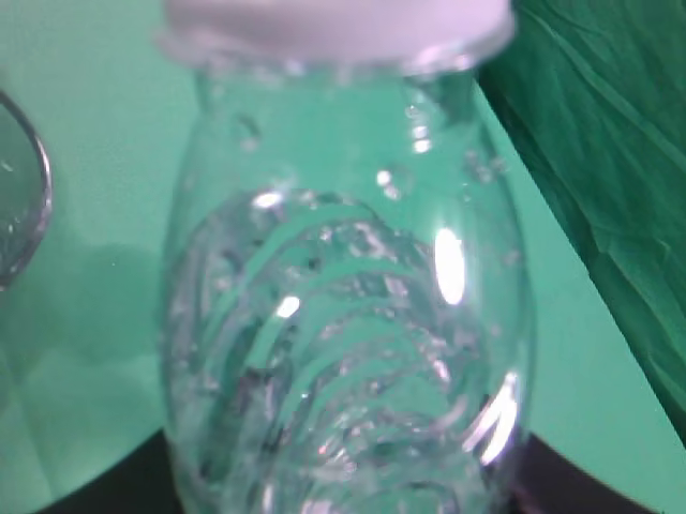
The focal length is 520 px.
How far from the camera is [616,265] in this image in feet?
1.326

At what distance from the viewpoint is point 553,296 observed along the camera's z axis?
1.182ft

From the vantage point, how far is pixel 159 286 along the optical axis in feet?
0.714

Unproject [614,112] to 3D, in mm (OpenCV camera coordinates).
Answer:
(195, -91, 383)

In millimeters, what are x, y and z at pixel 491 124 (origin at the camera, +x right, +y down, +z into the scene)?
(117, -91, 420)

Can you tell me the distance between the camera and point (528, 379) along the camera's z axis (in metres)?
0.314

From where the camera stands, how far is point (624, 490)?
0.317 meters

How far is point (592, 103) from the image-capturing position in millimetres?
392

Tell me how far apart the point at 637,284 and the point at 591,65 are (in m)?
0.165

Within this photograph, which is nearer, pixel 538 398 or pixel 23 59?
pixel 23 59

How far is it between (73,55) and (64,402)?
0.154 meters

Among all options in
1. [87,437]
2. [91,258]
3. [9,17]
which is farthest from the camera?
[9,17]

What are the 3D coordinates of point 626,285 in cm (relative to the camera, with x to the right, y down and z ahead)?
(21.3, 3.6, 40.2)

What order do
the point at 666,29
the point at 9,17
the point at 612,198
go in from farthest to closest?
the point at 612,198 → the point at 666,29 → the point at 9,17

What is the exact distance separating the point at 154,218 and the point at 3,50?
0.314 feet

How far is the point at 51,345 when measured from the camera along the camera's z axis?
0.187 m

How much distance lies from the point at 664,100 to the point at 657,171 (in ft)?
0.161

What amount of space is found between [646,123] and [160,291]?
13.41 inches

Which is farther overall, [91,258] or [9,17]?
[9,17]

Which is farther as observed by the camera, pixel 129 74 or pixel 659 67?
pixel 659 67

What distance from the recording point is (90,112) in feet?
0.766

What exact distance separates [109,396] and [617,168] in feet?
1.197

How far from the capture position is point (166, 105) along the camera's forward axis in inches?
10.10
